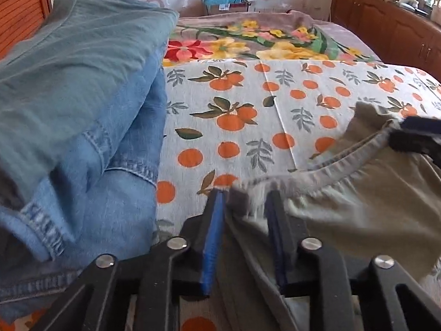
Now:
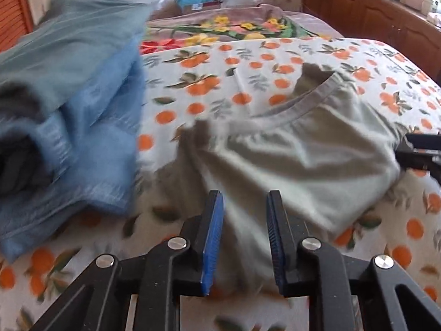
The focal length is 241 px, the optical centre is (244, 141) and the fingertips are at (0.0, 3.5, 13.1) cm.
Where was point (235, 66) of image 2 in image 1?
[274, 93]
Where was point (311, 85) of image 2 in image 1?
[365, 129]
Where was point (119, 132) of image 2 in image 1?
[132, 187]
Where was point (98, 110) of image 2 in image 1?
[104, 162]
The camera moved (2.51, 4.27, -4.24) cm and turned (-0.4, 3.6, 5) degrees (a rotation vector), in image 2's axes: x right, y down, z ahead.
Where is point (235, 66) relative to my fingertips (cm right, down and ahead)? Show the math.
In image 1: (274, 93)
Lens distortion: too large to triangulate
Depth ≈ 32.2 cm
Right of the camera ≈ -1.3 cm
Down from the camera ≈ -10.4 cm
From the fingertips = (right, down, depth) - fingertips = (-1.3, -10.4, 32.2) - (0.0, 3.5, 13.1) = (-1.3, -13.9, 19.1) cm
Between the fingers? no
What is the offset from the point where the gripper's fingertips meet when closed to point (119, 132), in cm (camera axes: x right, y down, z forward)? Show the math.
In image 1: (132, 187)
Lens distortion: too large to triangulate
Depth ≈ 18.0 cm
Right of the camera ≈ -10.4 cm
Down from the camera ≈ -0.7 cm
From the fingertips = (right, down, depth) - fingertips = (-10.4, -0.7, 18.0) - (0.0, 3.5, 13.1) = (-10.4, -4.2, 4.9) cm
Between the fingers? no
